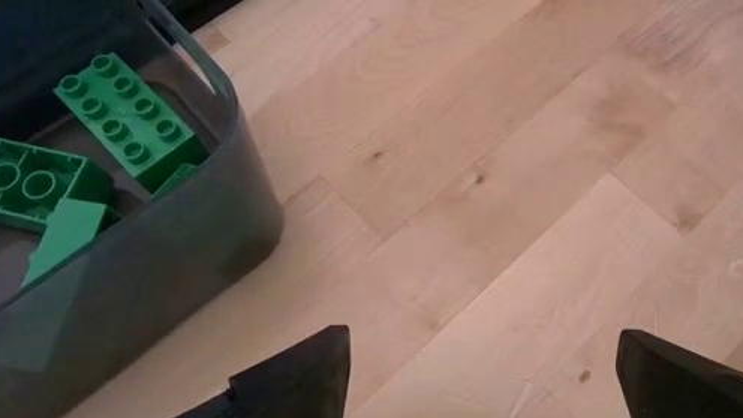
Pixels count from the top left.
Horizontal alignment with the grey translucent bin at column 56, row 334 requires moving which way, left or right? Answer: Left.
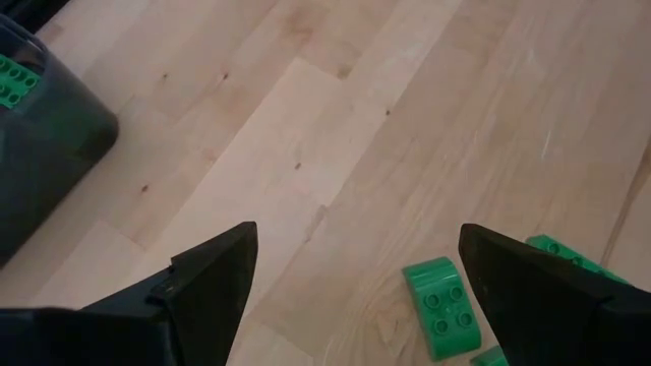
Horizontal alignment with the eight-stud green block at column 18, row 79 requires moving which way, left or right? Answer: Left.
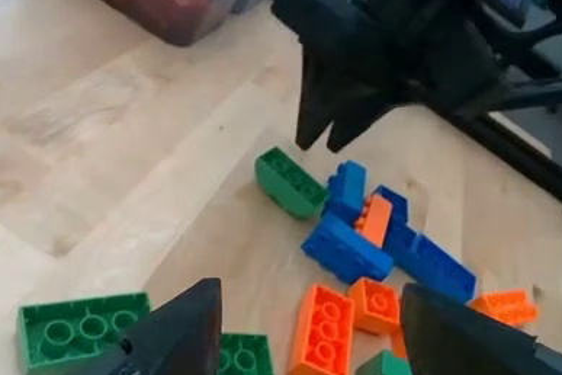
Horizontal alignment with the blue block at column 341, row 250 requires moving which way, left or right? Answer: Right.
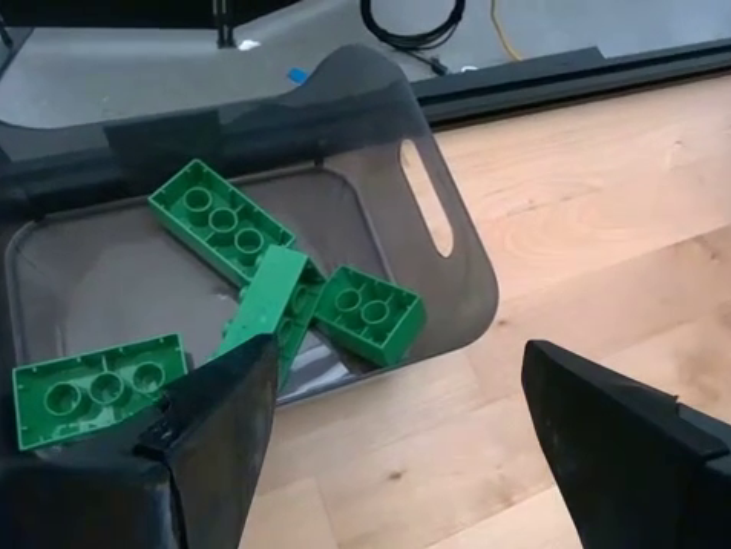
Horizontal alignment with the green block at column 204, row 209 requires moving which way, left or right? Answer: Left.
